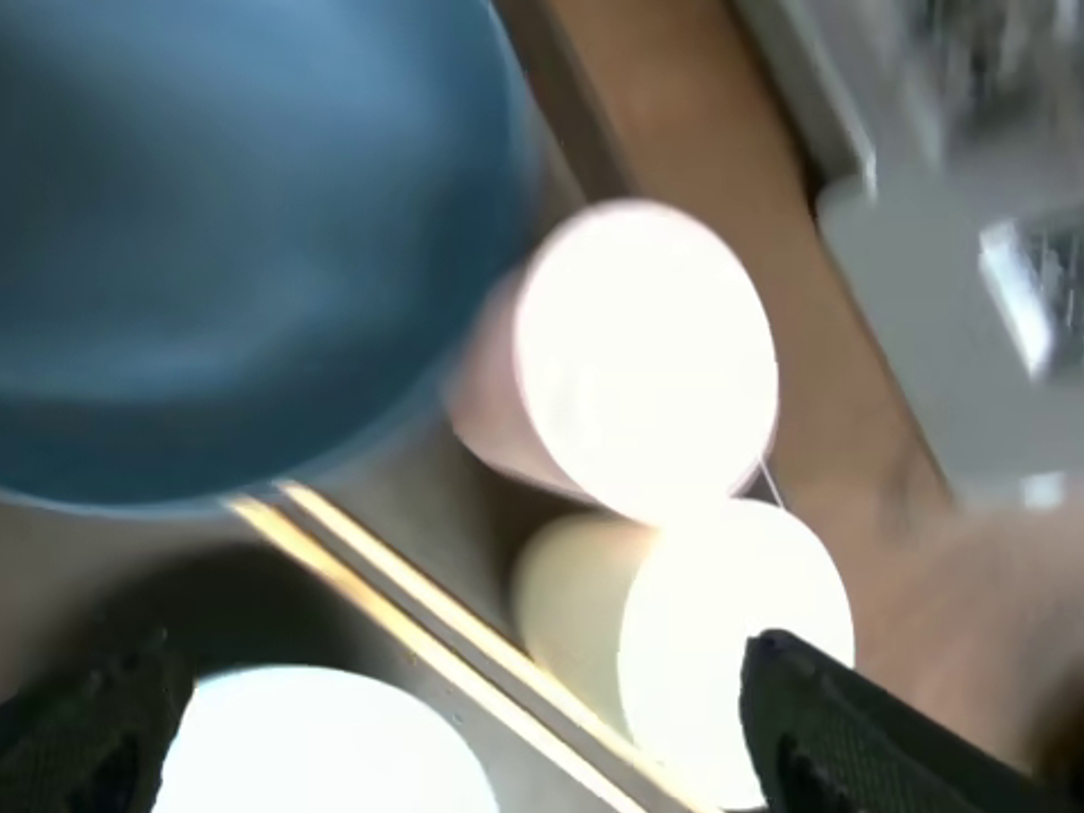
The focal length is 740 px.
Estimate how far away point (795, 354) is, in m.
0.32
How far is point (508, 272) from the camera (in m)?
0.21
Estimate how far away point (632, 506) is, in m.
0.18
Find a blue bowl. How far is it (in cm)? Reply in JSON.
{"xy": [127, 236], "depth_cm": 22.2}
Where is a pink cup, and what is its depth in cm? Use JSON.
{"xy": [616, 392], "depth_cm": 17.8}
